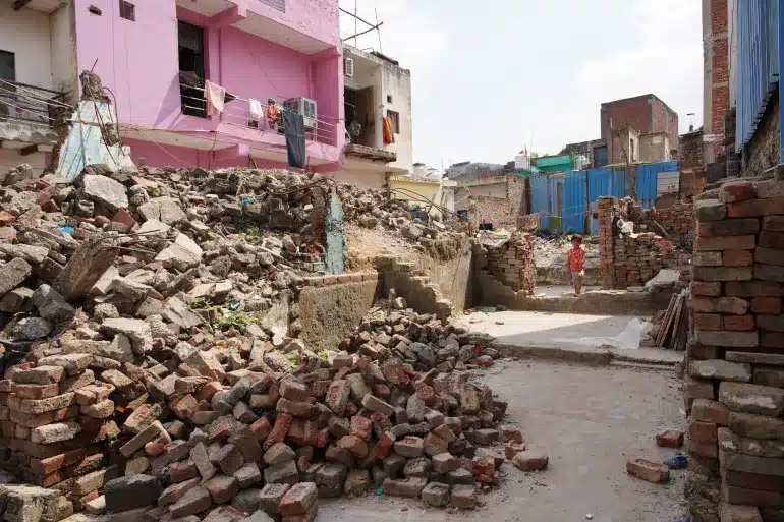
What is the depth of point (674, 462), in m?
3.83
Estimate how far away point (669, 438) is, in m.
4.19
